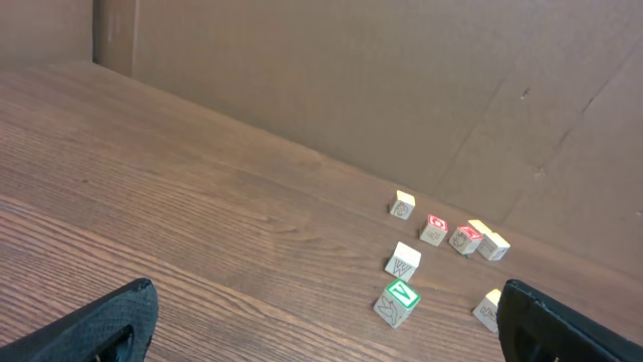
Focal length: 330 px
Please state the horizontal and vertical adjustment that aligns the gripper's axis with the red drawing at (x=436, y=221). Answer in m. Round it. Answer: 0.17 m right and 0.19 m down
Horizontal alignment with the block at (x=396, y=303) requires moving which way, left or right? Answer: right
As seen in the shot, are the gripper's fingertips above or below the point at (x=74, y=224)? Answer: below
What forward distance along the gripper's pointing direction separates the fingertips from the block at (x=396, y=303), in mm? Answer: around 160 mm
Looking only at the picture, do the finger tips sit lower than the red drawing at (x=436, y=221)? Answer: yes
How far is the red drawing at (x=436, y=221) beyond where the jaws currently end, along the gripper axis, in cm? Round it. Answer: around 34 cm
